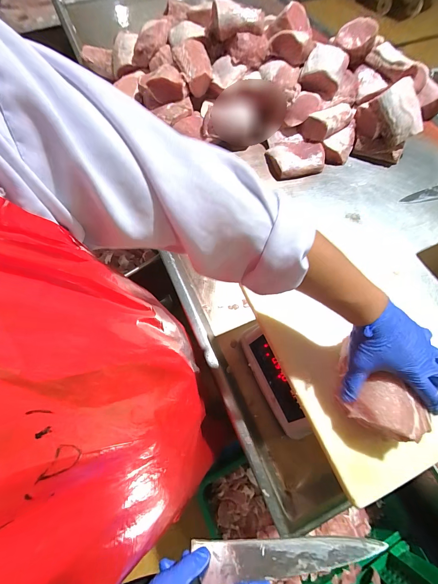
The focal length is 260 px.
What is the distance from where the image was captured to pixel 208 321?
0.648 meters

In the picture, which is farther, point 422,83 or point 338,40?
point 422,83

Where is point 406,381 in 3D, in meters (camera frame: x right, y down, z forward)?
(0.239, 0.113, 0.335)

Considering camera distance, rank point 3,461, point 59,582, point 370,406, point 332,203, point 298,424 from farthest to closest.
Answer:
1. point 332,203
2. point 298,424
3. point 370,406
4. point 59,582
5. point 3,461

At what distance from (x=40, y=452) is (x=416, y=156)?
3.928 feet

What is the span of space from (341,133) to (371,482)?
924mm

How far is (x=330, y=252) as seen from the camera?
0.298 meters

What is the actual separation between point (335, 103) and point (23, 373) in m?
1.061

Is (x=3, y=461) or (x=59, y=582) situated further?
(x=59, y=582)

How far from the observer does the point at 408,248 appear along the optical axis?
72.0 cm

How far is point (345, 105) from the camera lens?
0.838m

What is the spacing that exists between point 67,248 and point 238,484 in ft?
2.950

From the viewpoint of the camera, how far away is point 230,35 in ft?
2.860

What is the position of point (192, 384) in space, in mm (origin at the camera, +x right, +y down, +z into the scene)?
(-37, 130, 369)

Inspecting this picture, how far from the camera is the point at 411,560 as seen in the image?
0.661 metres

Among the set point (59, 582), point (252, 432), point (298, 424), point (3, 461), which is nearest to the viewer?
point (3, 461)

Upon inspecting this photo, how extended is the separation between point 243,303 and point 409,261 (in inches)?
17.57

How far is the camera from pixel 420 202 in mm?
792

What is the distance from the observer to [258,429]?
54.2cm

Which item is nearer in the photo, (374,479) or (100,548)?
(100,548)

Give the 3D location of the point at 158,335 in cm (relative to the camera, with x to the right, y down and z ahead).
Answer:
(-7.1, 5.2, 31.2)

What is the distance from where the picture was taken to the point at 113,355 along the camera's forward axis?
9.05 inches

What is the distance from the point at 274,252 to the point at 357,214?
64.6 centimetres
